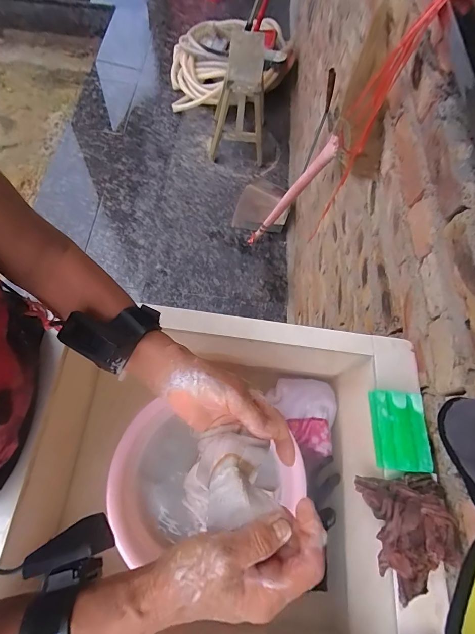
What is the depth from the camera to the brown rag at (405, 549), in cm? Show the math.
Edge pixels: (368, 477), (405, 607)
Actual size across the line of sight ≈ 16.5 cm
Apparent size = √((405 - 368)² + (607 - 477)²) = 135 px
Focal length ≈ 330 px
Depth = focal length · actual size / apparent size = 330 · 16.5 / 135 = 40.3 cm
